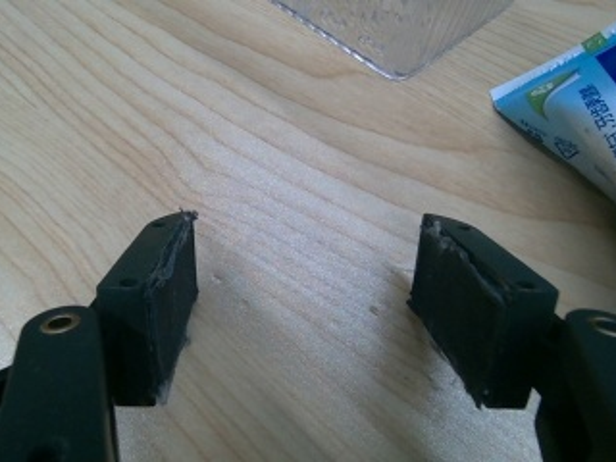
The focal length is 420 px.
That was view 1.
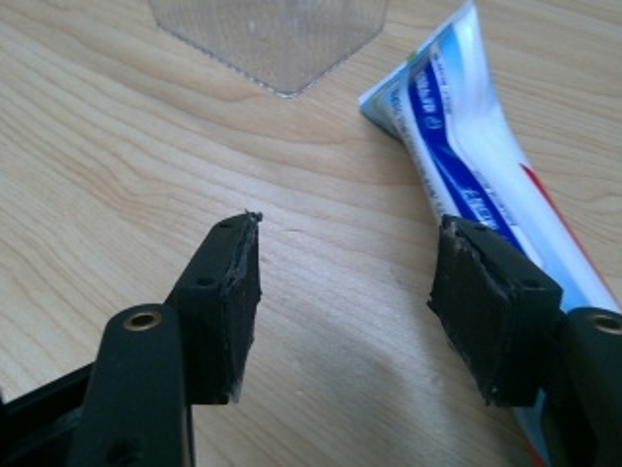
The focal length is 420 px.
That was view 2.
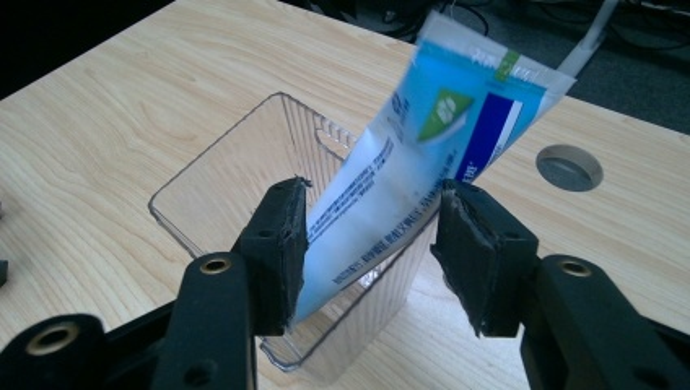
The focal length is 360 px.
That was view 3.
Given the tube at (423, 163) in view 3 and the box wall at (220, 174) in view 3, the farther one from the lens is the box wall.
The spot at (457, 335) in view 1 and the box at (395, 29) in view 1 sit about 10 cm from each other.
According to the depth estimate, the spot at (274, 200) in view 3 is 9 cm from the camera.
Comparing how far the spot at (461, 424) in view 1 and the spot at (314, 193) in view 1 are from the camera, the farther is the spot at (314, 193) in view 1.
